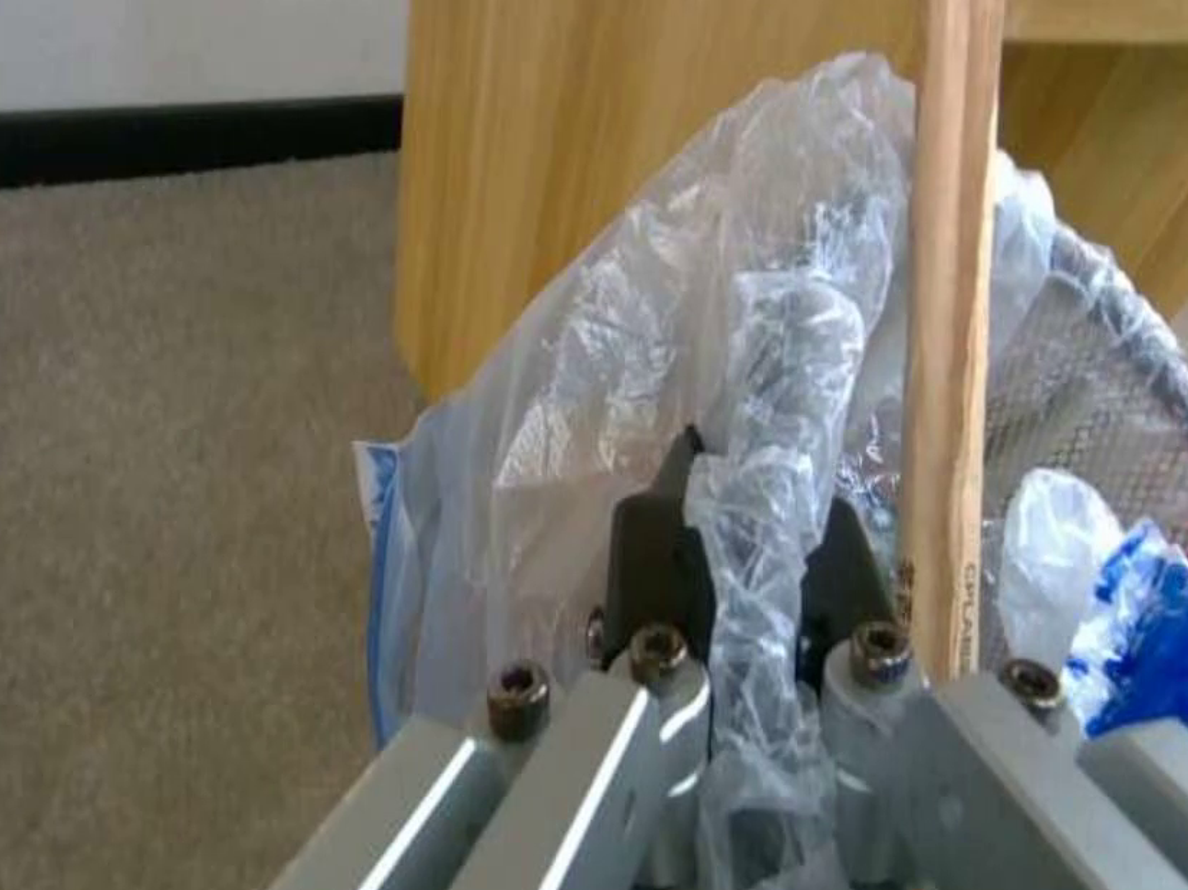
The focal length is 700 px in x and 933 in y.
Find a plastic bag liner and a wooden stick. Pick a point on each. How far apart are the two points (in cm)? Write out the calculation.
Plastic bag liner: pixel (739, 309), depth ≈ 13.3 cm
Wooden stick: pixel (934, 388), depth ≈ 13.0 cm
Offset in the image plane ≈ 3.8 cm
Depth offset = 13.3 − 13.0 = 0.3 cm
Straight-line distance = √(offset in the image plane² + depth offset²) = √(3.8² + 0.3²) = 3.8 cm
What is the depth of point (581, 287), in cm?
15.9
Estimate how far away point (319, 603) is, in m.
0.47
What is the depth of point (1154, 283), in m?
0.74
